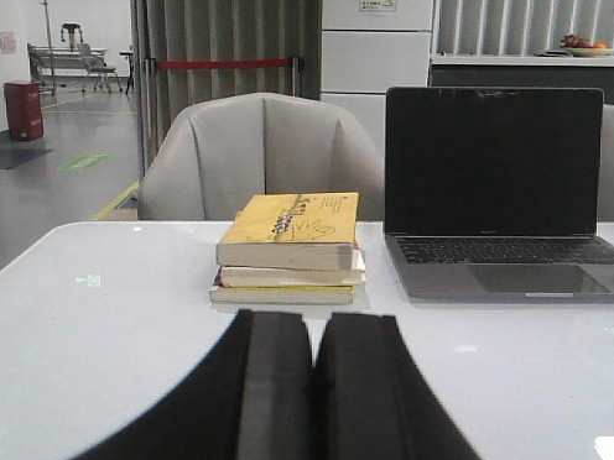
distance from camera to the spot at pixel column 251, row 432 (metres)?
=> 0.081
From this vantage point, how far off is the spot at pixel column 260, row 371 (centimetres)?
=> 9.6
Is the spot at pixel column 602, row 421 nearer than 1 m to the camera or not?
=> Yes.
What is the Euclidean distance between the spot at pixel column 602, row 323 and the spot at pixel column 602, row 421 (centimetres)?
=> 18.3
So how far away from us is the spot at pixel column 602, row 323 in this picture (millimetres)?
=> 621
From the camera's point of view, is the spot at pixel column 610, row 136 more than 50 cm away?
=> Yes.
